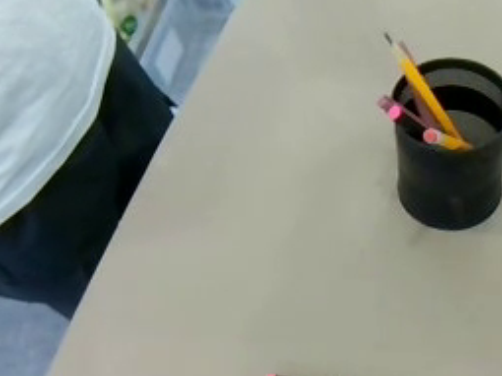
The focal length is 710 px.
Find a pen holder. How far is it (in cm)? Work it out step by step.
Location: (449, 189)
Opposite edges: (440, 227), (462, 59)
Span in pixels = √((462 - 440)² + (227 - 59)²) = 169 px
True span ≈ 12.4 cm
Distance = focal length × true span / span in pixels = 710 × 12.4 / 169 = 52.1 cm
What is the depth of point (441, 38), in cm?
61.6
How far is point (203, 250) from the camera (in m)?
0.558
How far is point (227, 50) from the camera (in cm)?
65.3
